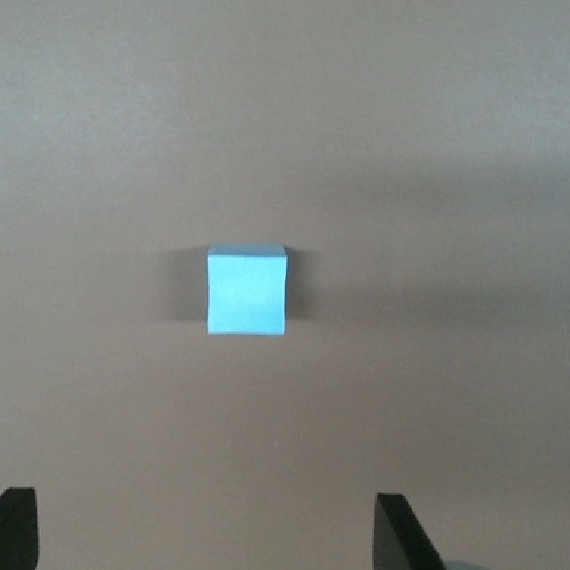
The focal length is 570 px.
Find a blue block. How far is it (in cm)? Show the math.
Pixel: (245, 273)
Opposite edges: (210, 290), (284, 290)
Span in the image = 284 - 210 = 74 px
Actual span: about 5.5 cm
Depth = focal length * actual span / span in the image = 570 * 5.5 / 74 = 42.4 cm
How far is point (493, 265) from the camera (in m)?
0.48
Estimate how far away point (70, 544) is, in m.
0.56
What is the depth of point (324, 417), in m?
0.52
